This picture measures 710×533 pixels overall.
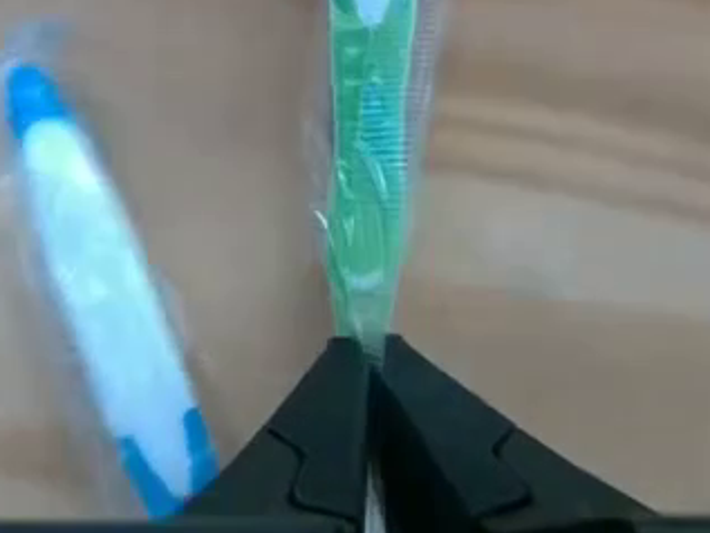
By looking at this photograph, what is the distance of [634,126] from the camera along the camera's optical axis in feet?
0.365

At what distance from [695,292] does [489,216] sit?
0.033 metres

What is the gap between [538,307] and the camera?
0.113 metres

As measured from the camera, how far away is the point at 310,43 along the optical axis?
0.111 m

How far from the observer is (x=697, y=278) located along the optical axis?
0.112 meters

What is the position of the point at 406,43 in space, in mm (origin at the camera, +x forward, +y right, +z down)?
(101, 7, -31)

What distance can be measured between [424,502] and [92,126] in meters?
0.078

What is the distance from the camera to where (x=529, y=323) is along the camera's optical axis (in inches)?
4.46

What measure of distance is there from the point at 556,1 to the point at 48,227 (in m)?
0.086

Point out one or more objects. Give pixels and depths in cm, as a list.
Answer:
- green-and-white toothbrush [368,101]: 10.1 cm
- wrapped green toothbrush [359,298]: 10.5 cm

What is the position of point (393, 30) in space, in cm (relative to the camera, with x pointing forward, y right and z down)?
(10.0, 0.5, -3.3)

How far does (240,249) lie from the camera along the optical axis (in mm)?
114

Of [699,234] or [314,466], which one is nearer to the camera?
[314,466]

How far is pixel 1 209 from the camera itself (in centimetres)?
11.4

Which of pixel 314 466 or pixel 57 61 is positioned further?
pixel 57 61

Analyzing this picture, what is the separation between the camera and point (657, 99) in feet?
0.364

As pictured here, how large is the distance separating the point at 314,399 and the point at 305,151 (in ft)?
0.148
